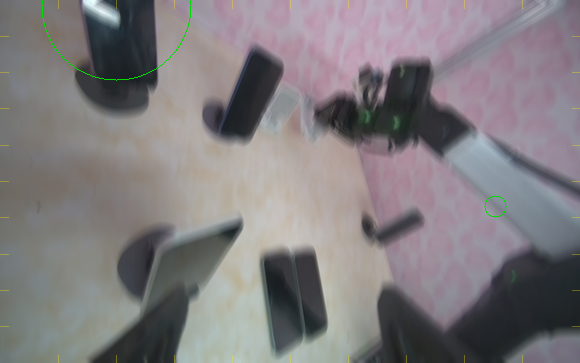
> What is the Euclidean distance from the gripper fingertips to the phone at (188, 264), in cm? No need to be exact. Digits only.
13
